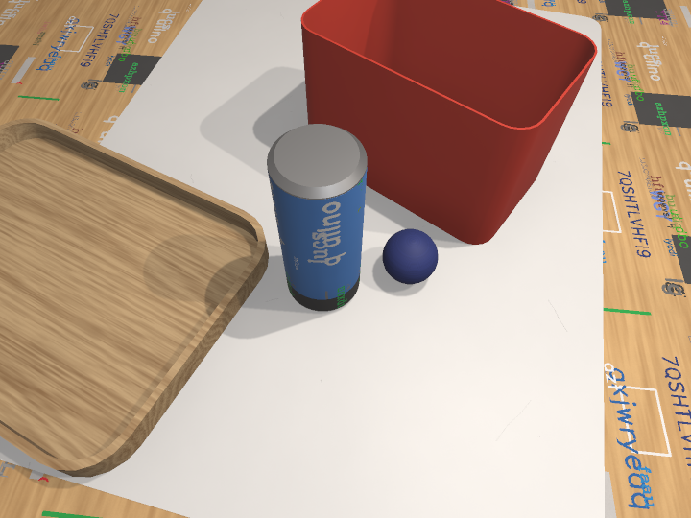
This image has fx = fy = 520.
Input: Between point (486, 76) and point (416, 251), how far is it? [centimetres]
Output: 17.2
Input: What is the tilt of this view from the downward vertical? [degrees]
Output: 32
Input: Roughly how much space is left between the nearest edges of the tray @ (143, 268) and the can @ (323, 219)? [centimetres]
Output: 1.8
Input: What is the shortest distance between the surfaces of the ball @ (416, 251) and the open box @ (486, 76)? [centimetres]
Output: 2.9
